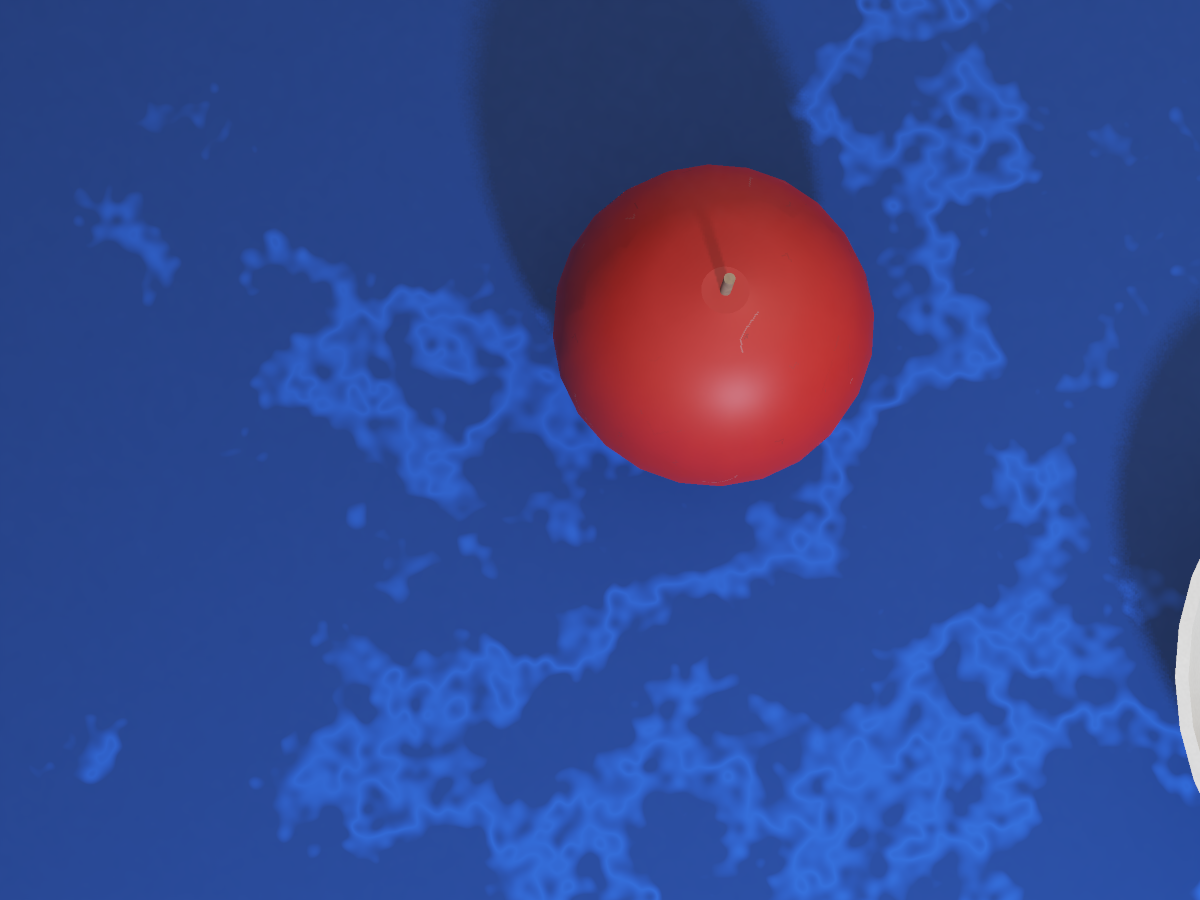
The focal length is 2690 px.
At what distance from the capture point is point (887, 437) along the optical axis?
2.121 feet

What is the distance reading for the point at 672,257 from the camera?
23.01 inches

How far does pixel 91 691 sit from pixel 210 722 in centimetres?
2.9

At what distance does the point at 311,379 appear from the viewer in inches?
25.33

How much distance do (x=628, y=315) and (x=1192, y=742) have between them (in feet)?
0.52

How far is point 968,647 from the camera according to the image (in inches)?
25.11

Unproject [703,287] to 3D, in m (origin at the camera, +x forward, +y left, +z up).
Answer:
(0.582, -0.022, 0.035)

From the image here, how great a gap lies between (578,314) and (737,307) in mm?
37

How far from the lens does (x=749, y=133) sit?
0.66 meters

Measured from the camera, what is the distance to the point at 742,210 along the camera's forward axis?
0.59m

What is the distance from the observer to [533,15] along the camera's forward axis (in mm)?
662

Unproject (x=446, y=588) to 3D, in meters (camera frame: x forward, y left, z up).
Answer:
(0.635, 0.036, -0.033)

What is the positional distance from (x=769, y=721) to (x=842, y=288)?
0.11 m

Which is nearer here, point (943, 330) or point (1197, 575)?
point (1197, 575)

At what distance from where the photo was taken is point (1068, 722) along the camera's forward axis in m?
0.64

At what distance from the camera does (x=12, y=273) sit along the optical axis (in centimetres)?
64.5

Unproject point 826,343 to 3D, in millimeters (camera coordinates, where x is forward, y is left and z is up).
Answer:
(589, -50, 23)

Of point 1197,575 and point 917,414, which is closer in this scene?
point 1197,575

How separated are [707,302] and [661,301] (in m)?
0.01

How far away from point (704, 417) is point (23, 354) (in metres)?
0.17
